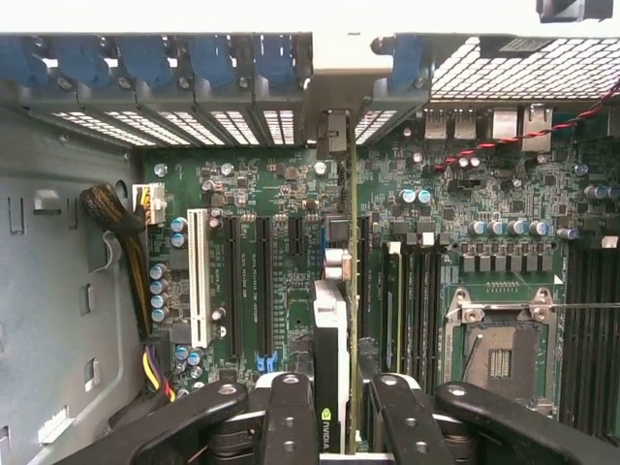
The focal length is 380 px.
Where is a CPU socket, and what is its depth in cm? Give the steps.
Pixel: (499, 354)
Endpoints: (444, 346), (554, 351)
Size in pixels = sqrt((554 - 444)^2 + (351 - 346)^2) = 110 px
Real size ≈ 7.6 cm
Distance = focal length * real size / size in pixels = 380 * 7.6 / 110 = 26.3 cm
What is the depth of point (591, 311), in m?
0.253
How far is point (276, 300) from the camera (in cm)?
24.8
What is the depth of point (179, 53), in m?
0.127
